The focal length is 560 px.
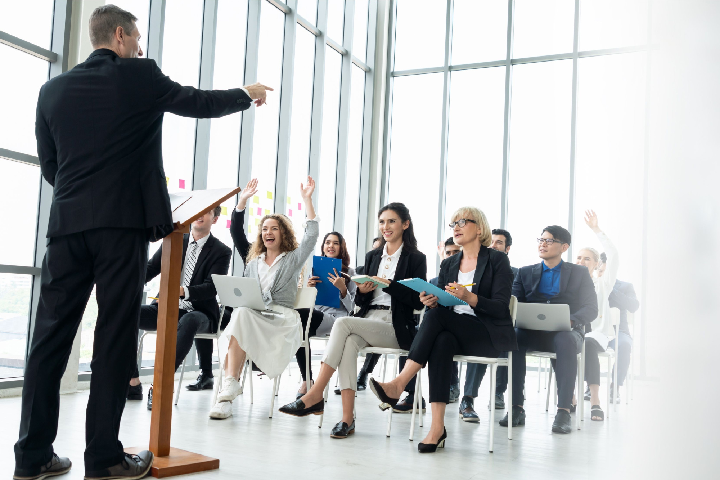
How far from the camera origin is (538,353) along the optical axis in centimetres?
353

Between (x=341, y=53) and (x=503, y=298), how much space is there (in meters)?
5.87

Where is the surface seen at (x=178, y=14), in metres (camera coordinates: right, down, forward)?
(-1.63, -2.02, 5.05)

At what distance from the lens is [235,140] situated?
5.77m

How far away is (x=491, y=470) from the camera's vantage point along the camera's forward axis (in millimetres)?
2301

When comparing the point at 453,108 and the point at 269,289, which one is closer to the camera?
the point at 269,289

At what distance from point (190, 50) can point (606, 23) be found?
512cm

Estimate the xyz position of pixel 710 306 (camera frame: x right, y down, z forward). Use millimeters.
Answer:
(352, 67, 568)

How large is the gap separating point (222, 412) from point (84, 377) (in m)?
1.57

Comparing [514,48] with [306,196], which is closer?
[306,196]

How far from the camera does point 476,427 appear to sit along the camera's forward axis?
10.7 feet

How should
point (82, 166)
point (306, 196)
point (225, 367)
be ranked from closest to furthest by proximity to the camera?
point (82, 166) → point (225, 367) → point (306, 196)

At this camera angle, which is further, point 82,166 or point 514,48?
point 514,48

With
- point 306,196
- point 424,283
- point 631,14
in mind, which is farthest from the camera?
point 306,196

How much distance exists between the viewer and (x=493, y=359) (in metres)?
2.74

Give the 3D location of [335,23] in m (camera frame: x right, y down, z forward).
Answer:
(-0.34, -2.97, 7.72)

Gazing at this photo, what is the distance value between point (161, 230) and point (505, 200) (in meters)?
6.05

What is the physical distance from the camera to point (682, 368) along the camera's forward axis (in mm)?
582

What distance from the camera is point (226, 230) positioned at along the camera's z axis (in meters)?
5.57

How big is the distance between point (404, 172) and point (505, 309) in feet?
18.3

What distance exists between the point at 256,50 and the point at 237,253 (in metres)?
2.15

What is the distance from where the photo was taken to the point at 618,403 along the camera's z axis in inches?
179

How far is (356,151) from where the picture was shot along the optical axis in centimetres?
823
